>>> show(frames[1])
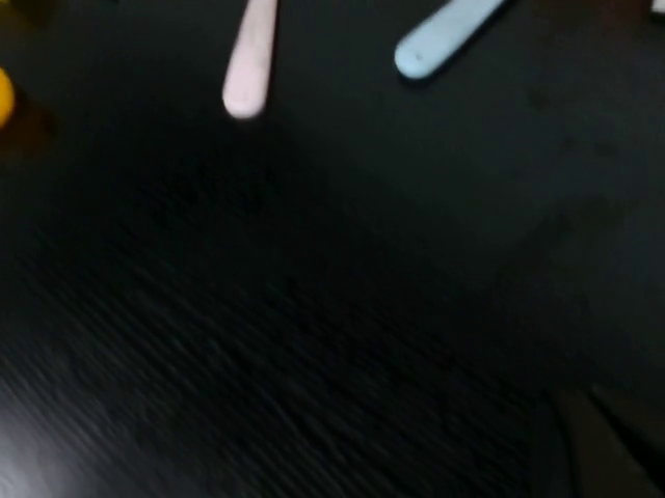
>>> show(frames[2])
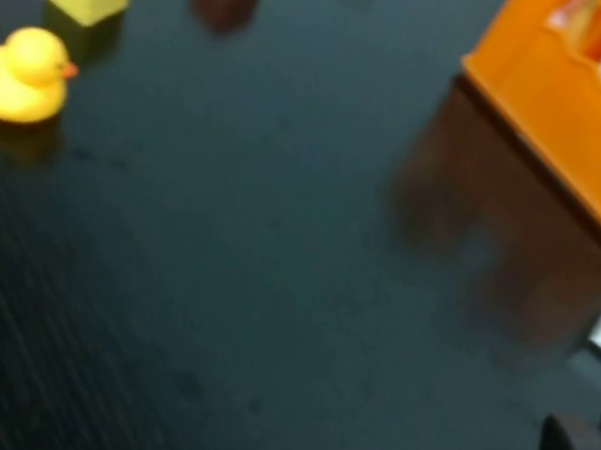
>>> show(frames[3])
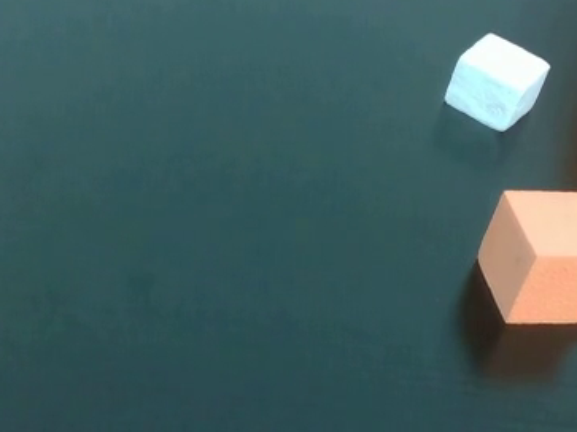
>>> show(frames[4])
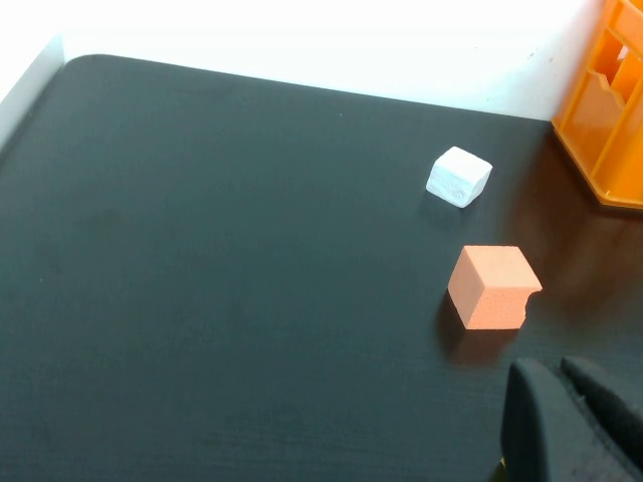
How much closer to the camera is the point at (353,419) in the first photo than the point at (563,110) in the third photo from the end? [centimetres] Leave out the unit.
22.9
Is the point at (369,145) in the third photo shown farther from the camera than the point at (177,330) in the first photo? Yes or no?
Yes
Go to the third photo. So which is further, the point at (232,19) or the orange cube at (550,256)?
point at (232,19)
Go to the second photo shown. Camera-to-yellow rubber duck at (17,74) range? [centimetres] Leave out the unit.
37.0
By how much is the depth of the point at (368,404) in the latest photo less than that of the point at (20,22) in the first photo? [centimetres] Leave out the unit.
4.9
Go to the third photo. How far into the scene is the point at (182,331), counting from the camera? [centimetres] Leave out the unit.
33.9
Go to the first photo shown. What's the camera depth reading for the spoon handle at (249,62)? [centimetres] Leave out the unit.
33.1
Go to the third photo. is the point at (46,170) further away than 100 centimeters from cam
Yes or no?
No
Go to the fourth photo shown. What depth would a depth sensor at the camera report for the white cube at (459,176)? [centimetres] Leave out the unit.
46.0
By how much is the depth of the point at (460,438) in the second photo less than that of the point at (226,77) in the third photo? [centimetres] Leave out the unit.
9.8
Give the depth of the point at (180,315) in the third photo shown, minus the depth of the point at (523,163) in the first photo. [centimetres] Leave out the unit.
4.9
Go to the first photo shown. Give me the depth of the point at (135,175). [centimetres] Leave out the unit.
32.1
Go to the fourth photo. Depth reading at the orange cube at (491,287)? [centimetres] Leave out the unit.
34.7
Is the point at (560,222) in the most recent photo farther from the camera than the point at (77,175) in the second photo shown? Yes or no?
Yes
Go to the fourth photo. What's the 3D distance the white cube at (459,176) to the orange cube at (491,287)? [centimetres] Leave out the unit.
13.7
